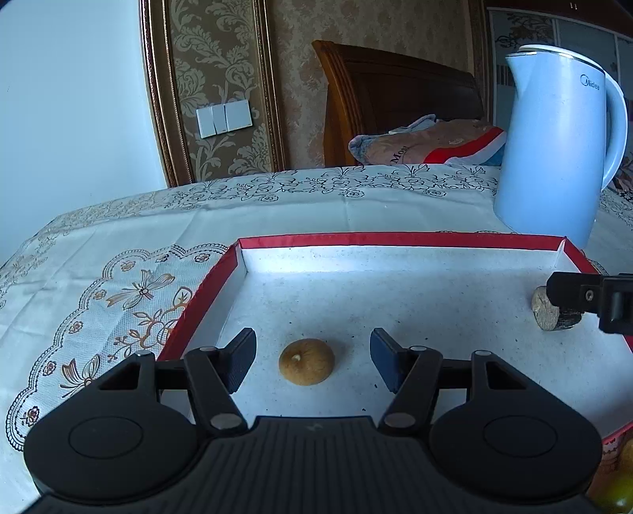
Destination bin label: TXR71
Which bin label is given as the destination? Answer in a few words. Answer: TXR71
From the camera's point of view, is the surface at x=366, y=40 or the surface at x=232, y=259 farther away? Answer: The surface at x=366, y=40
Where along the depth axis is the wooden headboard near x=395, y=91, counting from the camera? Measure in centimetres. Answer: ~117.5 cm
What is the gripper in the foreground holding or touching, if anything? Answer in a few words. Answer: It isn't holding anything
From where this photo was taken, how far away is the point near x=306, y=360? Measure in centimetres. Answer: ~15.7 cm
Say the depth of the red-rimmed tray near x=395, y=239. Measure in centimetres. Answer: ~23.8 cm
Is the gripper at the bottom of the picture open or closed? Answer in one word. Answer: Open
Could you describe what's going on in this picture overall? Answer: A black gripper reaches over a shallow white tray with a red rim, which has a small round brown item inside. The tray sits on an embroidered white tablecloth beside a light blue kettle, and another dark gripper is at the right. Behind the table are a wooden headboard, patterned wallpaper and some light switches.
